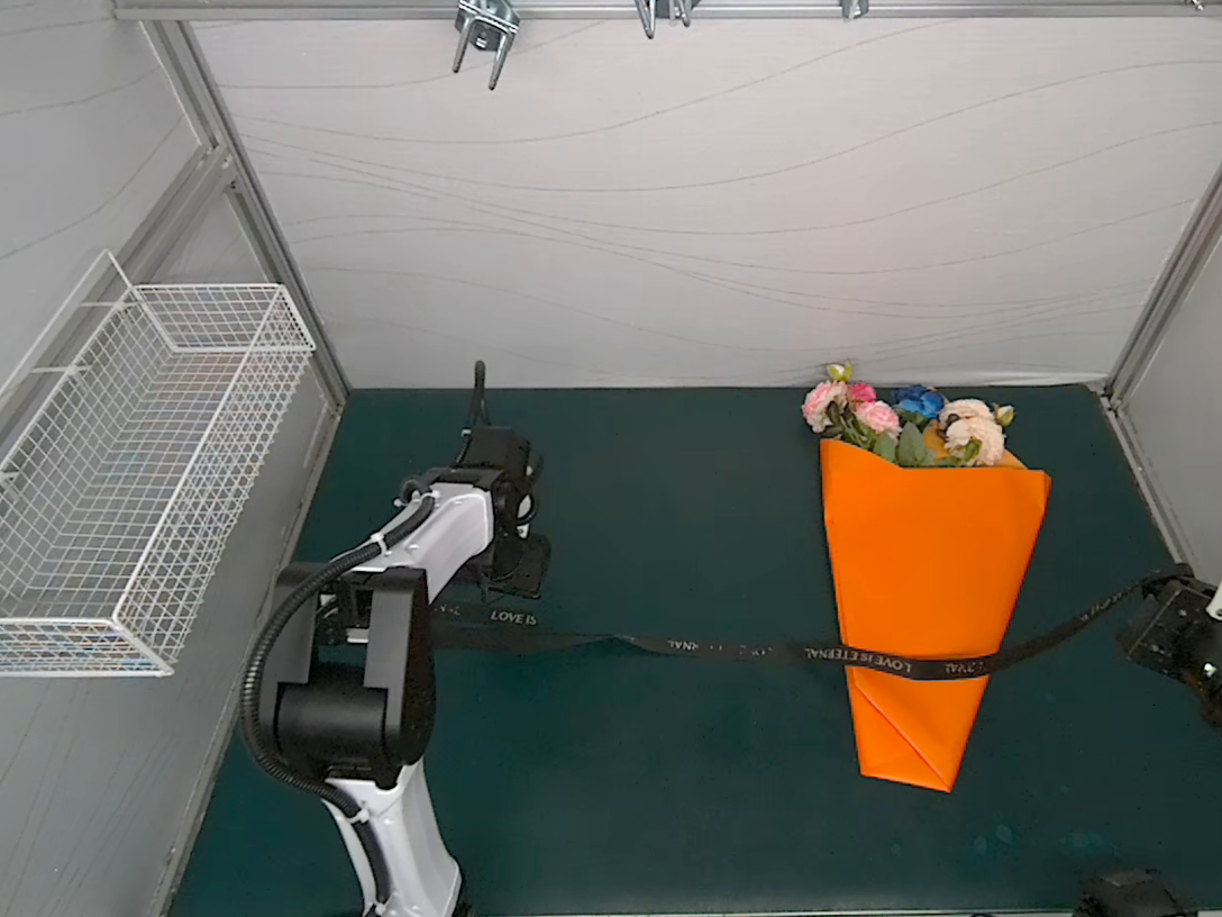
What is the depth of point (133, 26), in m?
0.829
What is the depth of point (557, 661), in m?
0.991
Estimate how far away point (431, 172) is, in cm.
100.1
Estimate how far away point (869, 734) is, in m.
0.893
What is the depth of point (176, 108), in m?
0.899
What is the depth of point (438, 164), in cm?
98.8
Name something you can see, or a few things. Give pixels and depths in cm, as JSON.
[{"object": "peach fake flower spray", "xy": [970, 433], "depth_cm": 112.2}, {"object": "pink fake flower spray", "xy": [822, 405], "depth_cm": 116.9}, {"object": "blue fake rose", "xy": [928, 402], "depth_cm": 117.0}, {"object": "white wire basket", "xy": [88, 521], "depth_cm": 69.6}]
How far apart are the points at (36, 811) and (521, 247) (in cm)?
76.5
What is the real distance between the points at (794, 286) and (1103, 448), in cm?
51.0
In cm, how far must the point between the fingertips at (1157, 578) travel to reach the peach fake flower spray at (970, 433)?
47.7
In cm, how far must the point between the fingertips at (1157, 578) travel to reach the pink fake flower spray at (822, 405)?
56.9
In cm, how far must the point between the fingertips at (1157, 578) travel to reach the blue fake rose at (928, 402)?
53.8
